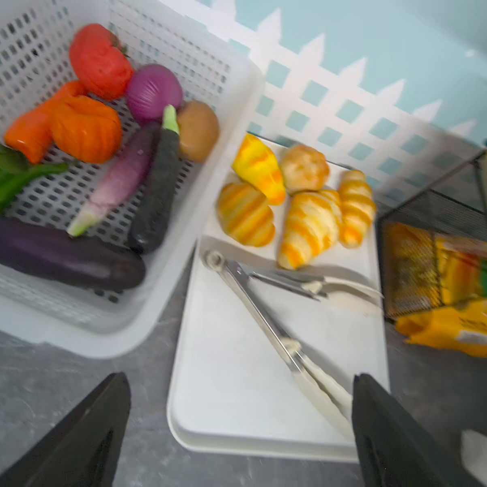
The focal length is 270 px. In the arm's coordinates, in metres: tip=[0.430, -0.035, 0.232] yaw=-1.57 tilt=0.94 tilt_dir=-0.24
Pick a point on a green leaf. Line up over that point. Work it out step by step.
Green leaf: pixel (10, 159)
Going straight down, the gripper lands at: (171, 379)
Error right in the image ≈ -0.183 m
Error up in the image ≈ 0.190 m
Image right, in the arm's axes = (cos(yaw), sin(yaw)) = (cos(-1.57), sin(-1.57)) = (0.001, -1.000)
Image up, in the arm's axes = (-sin(yaw), cos(yaw)) = (1.000, 0.001)
Move = error right × image right + error up × image up = -0.183 × (0.001, -1.000) + 0.190 × (1.000, 0.001) = (0.190, 0.183) m
Target = tip + move = (0.430, -0.035) + (0.190, 0.183) = (0.620, 0.148) m
Length of the move = √(0.190² + 0.183²) = 0.264 m
Lined up already (within 0.02 m)? 0.264 ≥ 0.02, so no
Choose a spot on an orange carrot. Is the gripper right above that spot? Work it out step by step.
Orange carrot: pixel (29, 134)
Going straight down, the gripper lands at: (171, 379)
Error right in the image ≈ -0.174 m
Error up in the image ≈ 0.221 m
Image right, in the arm's axes = (cos(yaw), sin(yaw)) = (cos(-1.57), sin(-1.57)) = (0.001, -1.000)
Image up, in the arm's axes = (-sin(yaw), cos(yaw)) = (1.000, 0.001)
Move = error right × image right + error up × image up = -0.174 × (0.001, -1.000) + 0.221 × (1.000, 0.001) = (0.221, 0.174) m
Target = tip + move = (0.430, -0.035) + (0.221, 0.174) = (0.651, 0.139) m
Length of the move = √(0.221² + 0.174²) = 0.281 m
Lined up (within 0.02 m)? 0.281 ≥ 0.02, so no
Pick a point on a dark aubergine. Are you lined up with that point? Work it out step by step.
Dark aubergine: pixel (83, 262)
Going straight down, the gripper lands at: (171, 379)
Error right in the image ≈ -0.092 m
Error up in the image ≈ 0.090 m
Image right, in the arm's axes = (cos(yaw), sin(yaw)) = (cos(-1.57), sin(-1.57)) = (0.001, -1.000)
Image up, in the arm's axes = (-sin(yaw), cos(yaw)) = (1.000, 0.001)
Move = error right × image right + error up × image up = -0.092 × (0.001, -1.000) + 0.090 × (1.000, 0.001) = (0.090, 0.092) m
Target = tip + move = (0.430, -0.035) + (0.090, 0.092) = (0.520, 0.057) m
Length of the move = √(0.090² + 0.092²) = 0.129 m
Lined up (within 0.02 m)? 0.129 ≥ 0.02, so no
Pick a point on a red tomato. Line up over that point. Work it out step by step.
Red tomato: pixel (102, 66)
Going straight down, the gripper lands at: (171, 379)
Error right in the image ≈ -0.116 m
Error up in the image ≈ 0.309 m
Image right, in the arm's axes = (cos(yaw), sin(yaw)) = (cos(-1.57), sin(-1.57)) = (0.001, -1.000)
Image up, in the arm's axes = (-sin(yaw), cos(yaw)) = (1.000, 0.001)
Move = error right × image right + error up × image up = -0.116 × (0.001, -1.000) + 0.309 × (1.000, 0.001) = (0.309, 0.116) m
Target = tip + move = (0.430, -0.035) + (0.309, 0.116) = (0.739, 0.081) m
Length of the move = √(0.309² + 0.116²) = 0.330 m
Lined up already (within 0.02 m)? 0.330 ≥ 0.02, so no
